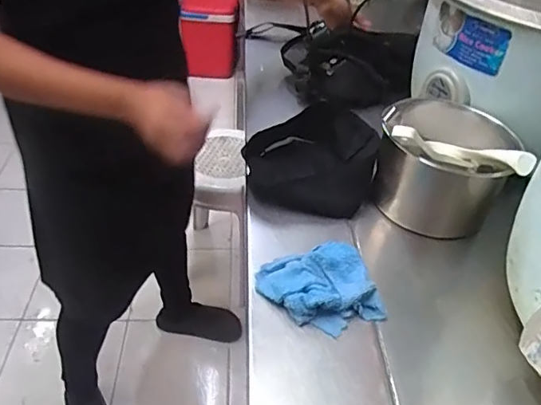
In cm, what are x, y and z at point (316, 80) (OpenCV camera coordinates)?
(8.6, -22.7, 95.0)

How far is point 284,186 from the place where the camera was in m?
0.70

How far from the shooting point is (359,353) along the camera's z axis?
21.31 inches

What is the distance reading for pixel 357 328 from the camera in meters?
0.56

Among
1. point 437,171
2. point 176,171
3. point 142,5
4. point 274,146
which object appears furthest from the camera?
point 176,171

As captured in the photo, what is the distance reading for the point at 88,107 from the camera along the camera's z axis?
724 mm

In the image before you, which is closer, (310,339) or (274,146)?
(310,339)

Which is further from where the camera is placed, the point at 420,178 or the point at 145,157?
the point at 145,157

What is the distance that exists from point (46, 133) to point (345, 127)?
0.44 m

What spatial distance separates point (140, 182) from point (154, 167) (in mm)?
50

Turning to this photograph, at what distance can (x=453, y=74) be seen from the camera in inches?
30.95

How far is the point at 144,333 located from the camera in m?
1.50

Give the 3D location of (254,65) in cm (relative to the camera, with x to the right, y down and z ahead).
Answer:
(-3.7, -31.6, 117.9)

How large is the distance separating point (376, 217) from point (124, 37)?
0.48 meters

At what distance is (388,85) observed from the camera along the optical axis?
38.26 inches

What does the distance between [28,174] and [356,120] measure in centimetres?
52.5

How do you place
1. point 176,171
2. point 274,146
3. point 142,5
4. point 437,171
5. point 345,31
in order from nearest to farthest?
point 437,171 → point 142,5 → point 274,146 → point 176,171 → point 345,31

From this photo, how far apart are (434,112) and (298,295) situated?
35.6 cm

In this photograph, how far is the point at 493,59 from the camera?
2.356ft

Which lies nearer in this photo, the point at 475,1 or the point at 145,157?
the point at 475,1

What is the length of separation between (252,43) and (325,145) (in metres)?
0.46

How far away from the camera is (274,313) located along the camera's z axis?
576 millimetres

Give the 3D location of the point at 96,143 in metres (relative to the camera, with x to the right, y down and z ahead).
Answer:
(-0.262, -0.089, 0.774)
